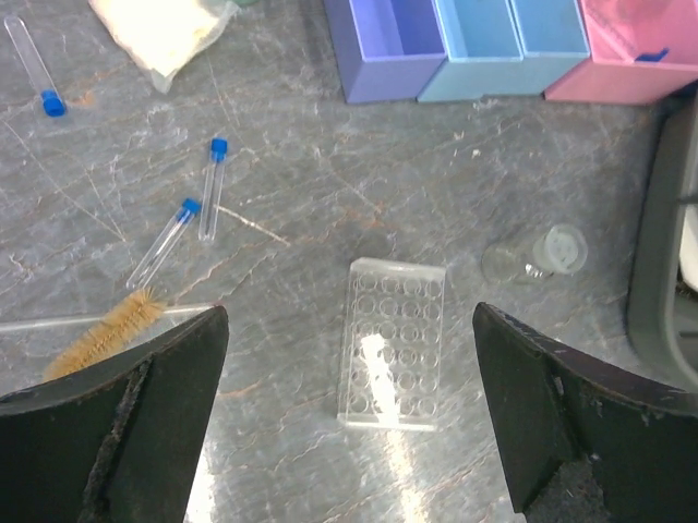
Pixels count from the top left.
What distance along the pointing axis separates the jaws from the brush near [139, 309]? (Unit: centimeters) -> 9.1 cm.
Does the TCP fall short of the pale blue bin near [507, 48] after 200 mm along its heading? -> Yes.
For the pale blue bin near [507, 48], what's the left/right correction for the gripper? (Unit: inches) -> Right 5.5 in.
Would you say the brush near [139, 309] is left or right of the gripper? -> Left.
